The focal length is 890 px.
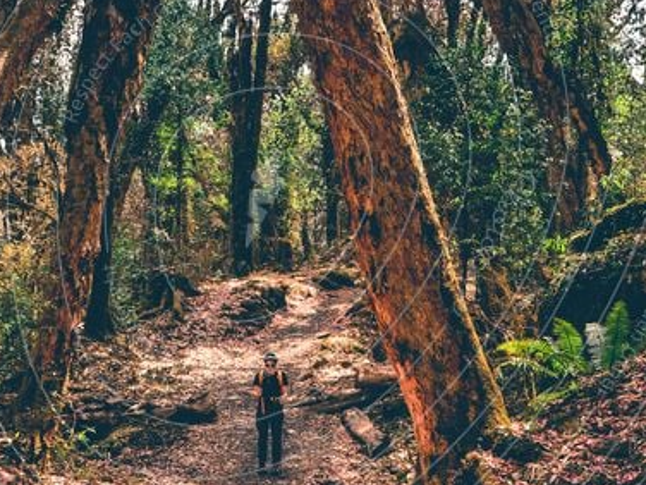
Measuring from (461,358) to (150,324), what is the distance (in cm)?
1379

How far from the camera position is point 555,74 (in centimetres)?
1507

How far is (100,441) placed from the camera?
1457 centimetres

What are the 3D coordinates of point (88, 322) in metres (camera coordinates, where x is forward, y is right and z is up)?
(18.72, -5.05, -1.72)

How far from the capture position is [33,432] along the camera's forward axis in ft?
34.4

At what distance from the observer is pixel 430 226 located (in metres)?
8.29

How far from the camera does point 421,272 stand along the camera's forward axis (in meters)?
8.18

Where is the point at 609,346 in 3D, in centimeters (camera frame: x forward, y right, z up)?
(919, 288, -105)

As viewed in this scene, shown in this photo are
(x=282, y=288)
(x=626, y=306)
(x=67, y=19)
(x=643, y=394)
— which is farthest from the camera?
(x=282, y=288)

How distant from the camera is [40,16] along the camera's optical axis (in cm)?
1016

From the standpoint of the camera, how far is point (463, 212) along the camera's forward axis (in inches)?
652

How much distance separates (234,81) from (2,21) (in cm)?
1433

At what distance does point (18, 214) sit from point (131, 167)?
3068 mm

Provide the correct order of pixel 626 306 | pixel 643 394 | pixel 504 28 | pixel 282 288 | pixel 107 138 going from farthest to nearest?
pixel 282 288, pixel 504 28, pixel 107 138, pixel 626 306, pixel 643 394

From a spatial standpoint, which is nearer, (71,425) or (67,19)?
(71,425)

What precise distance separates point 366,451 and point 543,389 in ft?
14.8

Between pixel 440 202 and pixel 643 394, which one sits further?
pixel 440 202

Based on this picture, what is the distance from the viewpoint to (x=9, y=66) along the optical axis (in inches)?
395

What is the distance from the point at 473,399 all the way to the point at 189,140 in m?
19.2

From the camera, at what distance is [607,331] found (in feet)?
30.4

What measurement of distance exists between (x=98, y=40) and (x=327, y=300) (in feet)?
46.7

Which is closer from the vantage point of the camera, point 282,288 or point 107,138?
point 107,138

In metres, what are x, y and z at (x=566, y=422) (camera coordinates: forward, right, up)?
(8.53, 2.28, -1.69)
